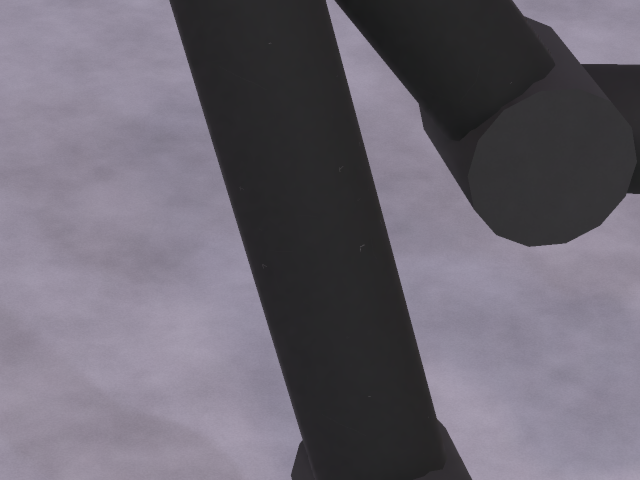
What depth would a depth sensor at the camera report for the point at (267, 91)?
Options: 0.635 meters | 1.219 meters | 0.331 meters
0.635 meters

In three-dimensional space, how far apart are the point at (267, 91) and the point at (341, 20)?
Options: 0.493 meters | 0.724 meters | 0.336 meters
0.724 meters

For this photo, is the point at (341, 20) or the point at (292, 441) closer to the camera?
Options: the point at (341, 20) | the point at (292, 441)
the point at (292, 441)

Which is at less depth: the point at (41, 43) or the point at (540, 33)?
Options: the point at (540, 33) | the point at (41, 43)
the point at (540, 33)

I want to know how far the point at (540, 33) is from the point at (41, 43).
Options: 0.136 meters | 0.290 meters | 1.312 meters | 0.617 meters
0.617 meters

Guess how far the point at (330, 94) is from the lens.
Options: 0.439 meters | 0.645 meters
0.645 meters

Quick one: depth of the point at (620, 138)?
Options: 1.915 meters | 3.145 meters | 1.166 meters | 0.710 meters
0.710 meters

